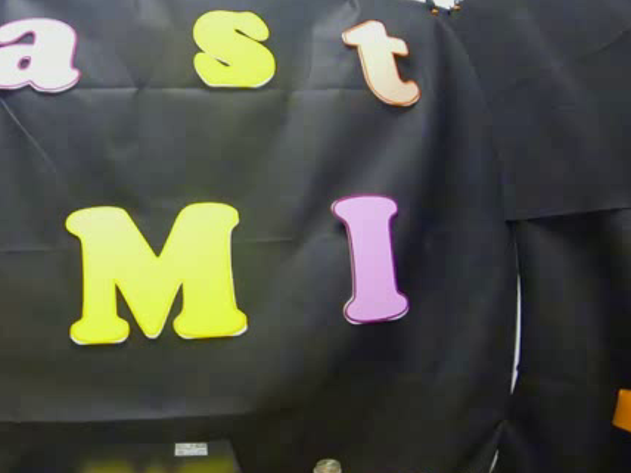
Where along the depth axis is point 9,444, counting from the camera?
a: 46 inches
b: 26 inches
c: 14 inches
b
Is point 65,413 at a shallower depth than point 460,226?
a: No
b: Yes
b
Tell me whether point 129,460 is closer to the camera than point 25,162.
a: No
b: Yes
b
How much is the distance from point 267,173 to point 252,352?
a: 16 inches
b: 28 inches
a
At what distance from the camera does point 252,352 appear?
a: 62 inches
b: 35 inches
b
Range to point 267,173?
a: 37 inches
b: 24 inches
a
